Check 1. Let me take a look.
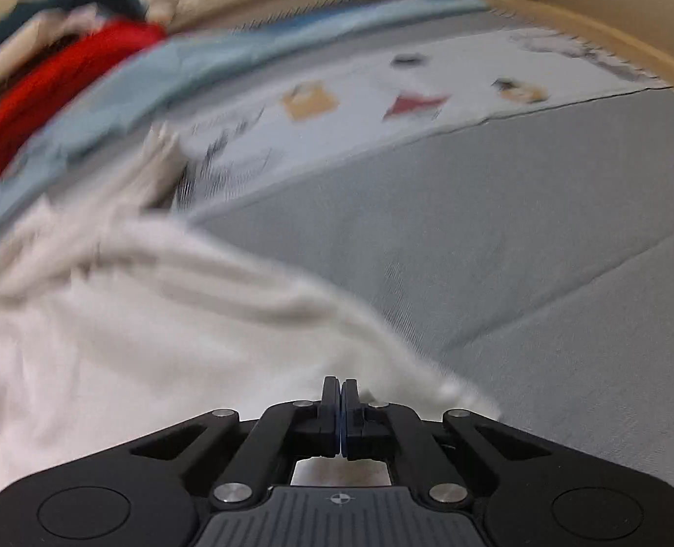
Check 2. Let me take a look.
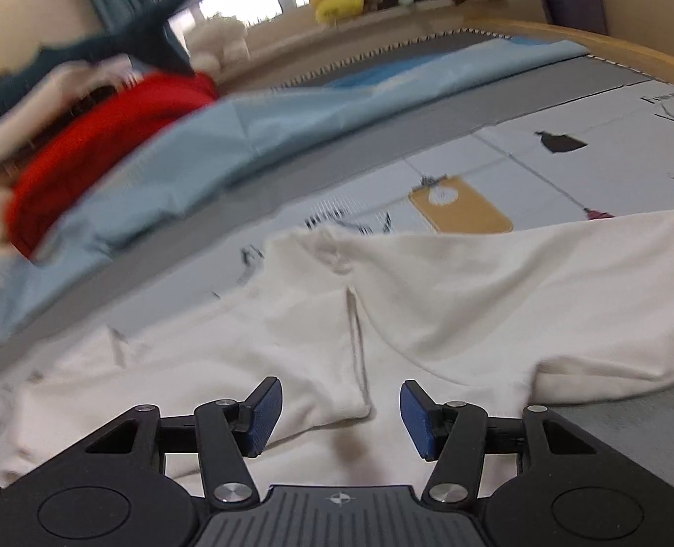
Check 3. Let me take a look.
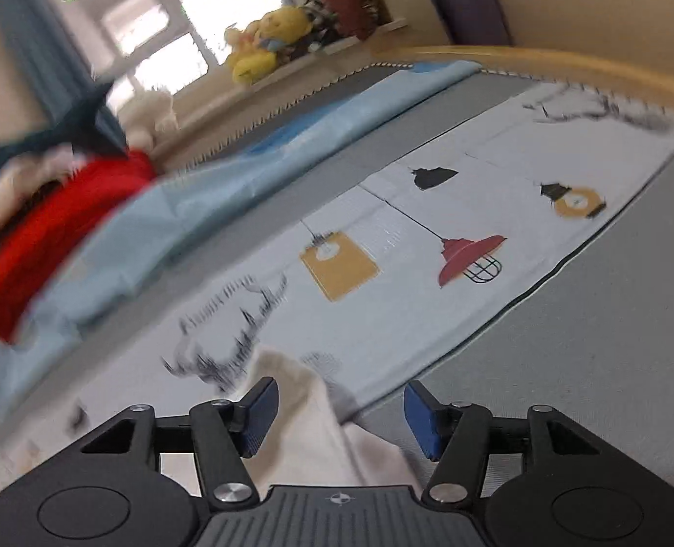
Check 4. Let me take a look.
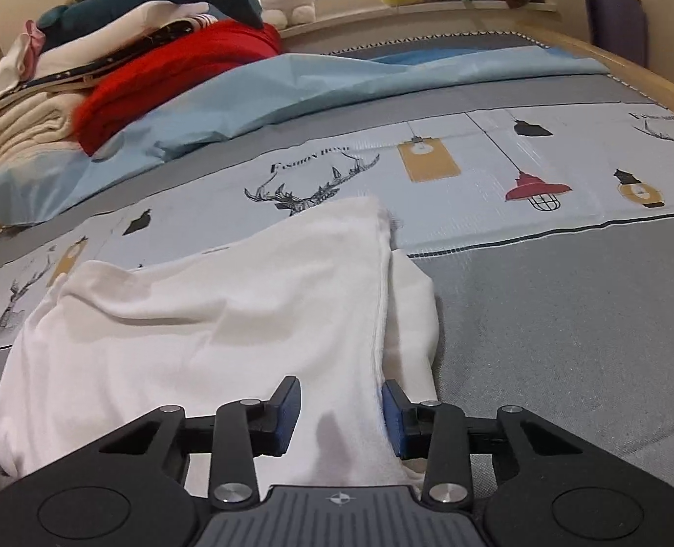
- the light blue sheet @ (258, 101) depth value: 68.6 cm.
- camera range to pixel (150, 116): 74.1 cm.
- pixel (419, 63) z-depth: 77.0 cm.
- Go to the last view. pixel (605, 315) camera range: 21.3 cm.
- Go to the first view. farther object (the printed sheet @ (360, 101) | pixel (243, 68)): Pixel (243, 68).
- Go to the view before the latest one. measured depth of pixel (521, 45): 93.4 cm.
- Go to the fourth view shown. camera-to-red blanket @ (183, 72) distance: 69.4 cm.
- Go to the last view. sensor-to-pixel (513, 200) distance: 33.2 cm.
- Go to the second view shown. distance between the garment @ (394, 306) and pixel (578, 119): 37.8 cm.
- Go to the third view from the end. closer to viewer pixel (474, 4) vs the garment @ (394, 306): The garment @ (394, 306).
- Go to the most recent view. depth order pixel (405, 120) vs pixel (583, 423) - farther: Pixel (405, 120).
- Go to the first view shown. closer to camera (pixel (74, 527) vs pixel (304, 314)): Pixel (74, 527).
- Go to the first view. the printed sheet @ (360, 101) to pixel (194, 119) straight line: 28.7 cm.
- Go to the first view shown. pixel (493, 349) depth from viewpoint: 17.6 cm.
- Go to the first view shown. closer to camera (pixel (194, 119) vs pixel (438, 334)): Pixel (438, 334).
